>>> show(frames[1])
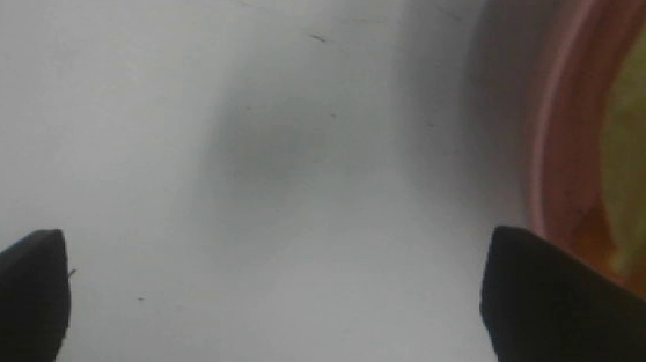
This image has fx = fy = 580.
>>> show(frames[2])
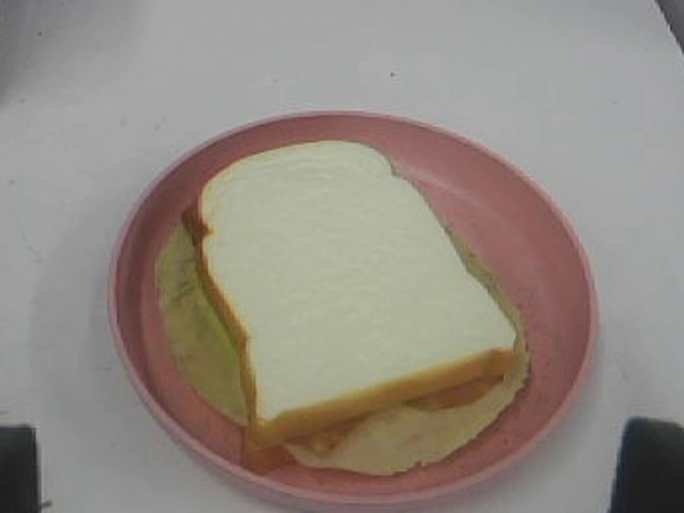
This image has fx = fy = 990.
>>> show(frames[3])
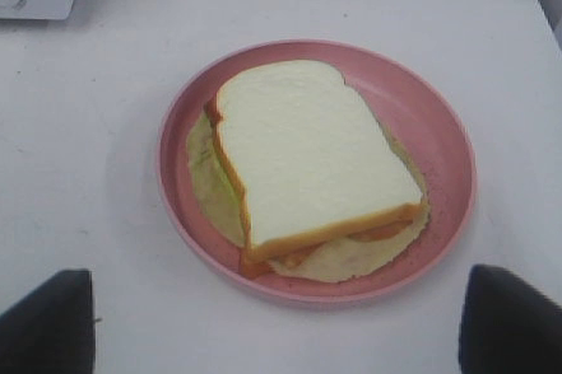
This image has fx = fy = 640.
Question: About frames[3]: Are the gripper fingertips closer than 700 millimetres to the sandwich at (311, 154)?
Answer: yes

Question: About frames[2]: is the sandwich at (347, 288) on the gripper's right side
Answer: yes

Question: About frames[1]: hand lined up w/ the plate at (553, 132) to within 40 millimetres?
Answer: no

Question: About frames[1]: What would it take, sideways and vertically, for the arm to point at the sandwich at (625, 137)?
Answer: 107 millimetres right and 5 millimetres up in the tool frame.

